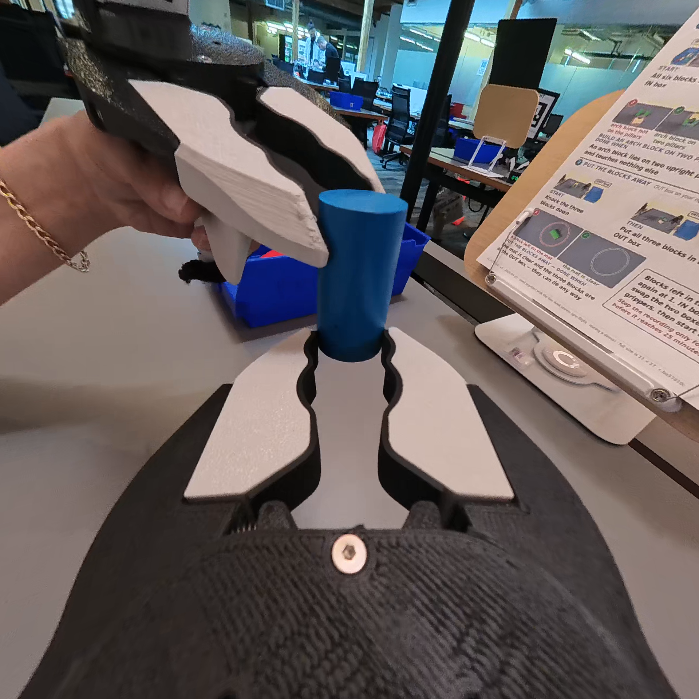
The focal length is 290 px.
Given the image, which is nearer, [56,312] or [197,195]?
[197,195]

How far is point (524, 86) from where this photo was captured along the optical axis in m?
1.419

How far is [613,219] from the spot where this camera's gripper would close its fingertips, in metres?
0.335

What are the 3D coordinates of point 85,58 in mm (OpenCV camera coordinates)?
(-92, -101, 102)

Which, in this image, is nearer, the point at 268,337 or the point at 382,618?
the point at 382,618

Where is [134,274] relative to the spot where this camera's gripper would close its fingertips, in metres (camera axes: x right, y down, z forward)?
(-0.312, -0.102, 0.281)

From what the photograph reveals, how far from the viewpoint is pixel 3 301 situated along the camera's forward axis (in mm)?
217

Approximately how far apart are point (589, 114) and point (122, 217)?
18.51 inches

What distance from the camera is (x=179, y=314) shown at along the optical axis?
1.239 ft

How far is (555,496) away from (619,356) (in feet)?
0.961

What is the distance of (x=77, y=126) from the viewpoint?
15.0 cm

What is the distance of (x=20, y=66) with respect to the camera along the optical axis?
6.608 ft

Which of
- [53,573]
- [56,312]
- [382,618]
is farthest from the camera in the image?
[56,312]

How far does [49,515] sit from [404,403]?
0.899 feet

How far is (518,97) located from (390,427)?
202.8 cm

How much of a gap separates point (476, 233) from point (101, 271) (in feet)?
1.732

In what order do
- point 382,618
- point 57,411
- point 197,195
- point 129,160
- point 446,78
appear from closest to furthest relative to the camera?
point 382,618 < point 197,195 < point 129,160 < point 57,411 < point 446,78

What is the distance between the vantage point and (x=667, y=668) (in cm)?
19.8

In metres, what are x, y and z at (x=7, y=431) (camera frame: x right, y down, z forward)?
(-0.280, 0.068, 0.240)

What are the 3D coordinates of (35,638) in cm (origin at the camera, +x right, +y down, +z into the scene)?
(-17.6, 16.2, 16.4)

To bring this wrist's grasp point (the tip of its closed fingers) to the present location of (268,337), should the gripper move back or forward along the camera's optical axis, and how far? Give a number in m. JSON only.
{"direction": "forward", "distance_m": 0.230}

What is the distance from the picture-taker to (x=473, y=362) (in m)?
0.404

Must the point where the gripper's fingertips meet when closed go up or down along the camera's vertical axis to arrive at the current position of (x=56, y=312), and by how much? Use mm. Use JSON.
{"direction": "up", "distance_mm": 36}

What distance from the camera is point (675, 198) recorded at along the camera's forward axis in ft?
0.885

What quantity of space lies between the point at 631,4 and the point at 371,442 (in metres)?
7.974

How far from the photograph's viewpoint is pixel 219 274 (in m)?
0.201

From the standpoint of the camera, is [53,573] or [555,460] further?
[555,460]
